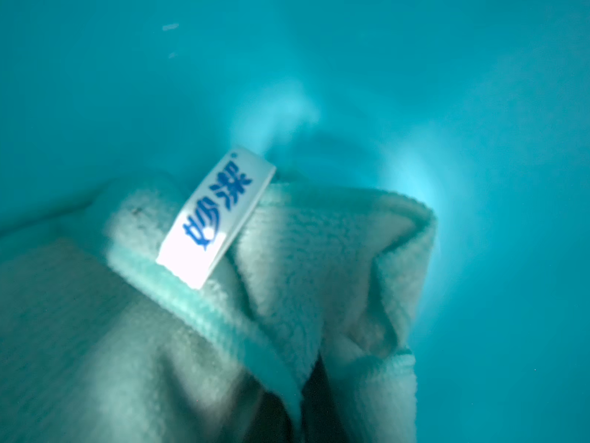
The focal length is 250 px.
1. What distance separates the cloth @ (114, 345) from the camera? Answer in cm. Reply in plain English.
6.8 centimeters.
2. What's the range from the camera to the surface at (251, 234)? Answer in cm. Reply in plain English.
Depth: 7.7 centimeters.
3. Is the surface at (83, 301) less than 10 centimeters away from where the picture was taken?
Yes
4. Depth reading at the surface at (319, 234)? Answer in cm. Reply in plain English.
Maybe 7.8 centimeters.
5. From where this photo was taken, how far away is the surface at (165, 355)? Answer in cm. Reply in plain English.
7.1 centimeters, roughly.
6. what is distance of the surface at (149, 411) to the camera
Answer in cm. Reply in plain English.
Looks like 6.6 centimeters.
